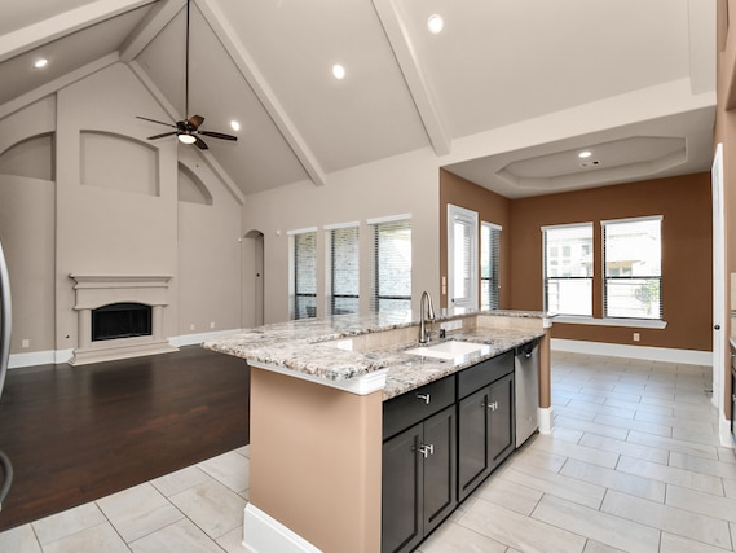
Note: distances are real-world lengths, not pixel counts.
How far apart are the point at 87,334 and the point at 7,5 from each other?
447cm

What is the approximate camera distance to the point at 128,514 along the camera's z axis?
2.26 meters

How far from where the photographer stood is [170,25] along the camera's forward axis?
226 inches

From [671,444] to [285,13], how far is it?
5.86 meters

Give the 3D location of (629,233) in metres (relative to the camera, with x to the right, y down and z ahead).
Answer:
(4.27, -0.70, 6.16)

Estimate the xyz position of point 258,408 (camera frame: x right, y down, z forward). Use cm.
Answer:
(-55, 66, 193)

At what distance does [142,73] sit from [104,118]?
3.50ft

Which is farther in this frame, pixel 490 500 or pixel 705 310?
pixel 705 310

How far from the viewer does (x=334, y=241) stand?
22.5 ft

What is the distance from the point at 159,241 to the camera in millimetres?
7173

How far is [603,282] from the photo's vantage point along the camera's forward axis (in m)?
6.38

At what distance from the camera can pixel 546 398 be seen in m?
3.27

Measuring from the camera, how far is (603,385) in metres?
4.64

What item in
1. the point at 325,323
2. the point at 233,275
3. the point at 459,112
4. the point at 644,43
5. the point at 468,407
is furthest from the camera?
the point at 233,275

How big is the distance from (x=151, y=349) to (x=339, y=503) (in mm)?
6596

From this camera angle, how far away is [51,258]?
616 cm

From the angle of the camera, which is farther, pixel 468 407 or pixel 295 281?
pixel 295 281

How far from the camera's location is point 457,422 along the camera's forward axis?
2.10 meters

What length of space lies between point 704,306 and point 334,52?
246 inches

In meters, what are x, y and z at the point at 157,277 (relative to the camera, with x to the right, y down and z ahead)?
(-3.82, 0.02, 7.08)

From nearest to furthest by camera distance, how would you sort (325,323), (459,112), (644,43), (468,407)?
(468,407)
(325,323)
(644,43)
(459,112)

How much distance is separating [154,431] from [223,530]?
5.73 feet

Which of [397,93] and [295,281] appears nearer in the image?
[397,93]
